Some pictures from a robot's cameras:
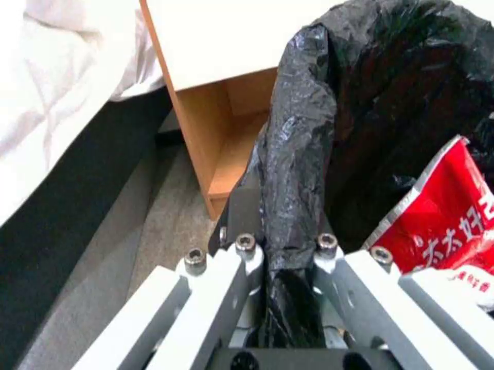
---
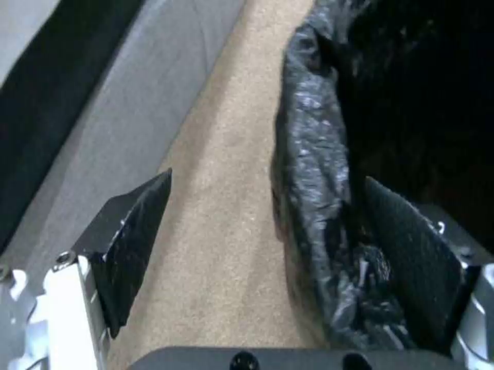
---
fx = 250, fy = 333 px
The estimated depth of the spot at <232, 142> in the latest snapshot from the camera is 45.7 cm.
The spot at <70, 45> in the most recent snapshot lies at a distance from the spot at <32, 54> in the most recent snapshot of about 4.0 cm.
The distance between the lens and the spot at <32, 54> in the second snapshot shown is 20.2 cm.
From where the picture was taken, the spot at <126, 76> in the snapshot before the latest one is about 44.9 cm away.
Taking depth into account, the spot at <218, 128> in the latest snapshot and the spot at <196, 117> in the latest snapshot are 5.2 cm apart.
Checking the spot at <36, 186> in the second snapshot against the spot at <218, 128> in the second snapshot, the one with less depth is the spot at <36, 186> in the second snapshot.
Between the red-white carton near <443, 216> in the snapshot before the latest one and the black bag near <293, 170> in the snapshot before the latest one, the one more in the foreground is the black bag.
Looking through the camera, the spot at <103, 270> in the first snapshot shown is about 49.1 cm away.
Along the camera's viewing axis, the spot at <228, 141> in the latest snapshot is 45.9 cm out.
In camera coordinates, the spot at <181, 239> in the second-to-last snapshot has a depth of 65.1 cm.
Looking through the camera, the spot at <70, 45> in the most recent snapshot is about 23.6 cm away.
